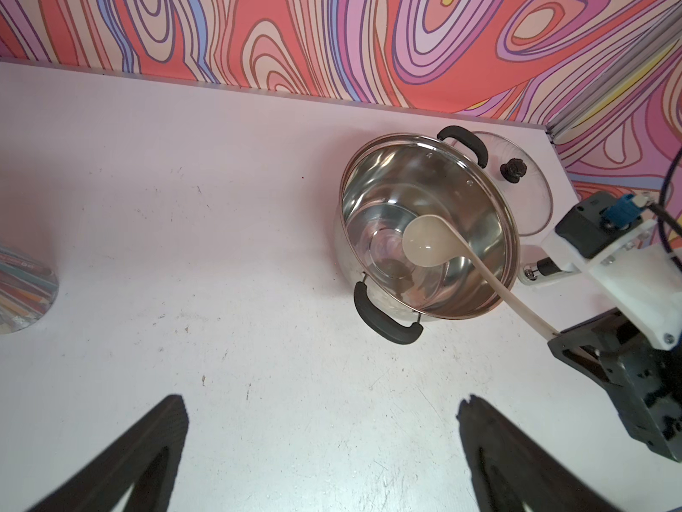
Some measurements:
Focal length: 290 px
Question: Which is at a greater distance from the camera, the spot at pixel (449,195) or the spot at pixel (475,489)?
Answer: the spot at pixel (449,195)

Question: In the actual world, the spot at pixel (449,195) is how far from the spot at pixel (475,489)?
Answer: 44.2 centimeters

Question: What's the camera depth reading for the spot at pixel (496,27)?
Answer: 55.0 centimeters

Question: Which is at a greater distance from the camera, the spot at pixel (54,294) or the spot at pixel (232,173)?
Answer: the spot at pixel (232,173)

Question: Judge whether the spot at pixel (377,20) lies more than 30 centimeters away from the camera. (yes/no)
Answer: yes

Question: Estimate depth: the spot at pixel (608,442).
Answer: 46.8 centimeters

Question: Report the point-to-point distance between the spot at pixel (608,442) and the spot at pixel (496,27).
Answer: 68.7 centimeters

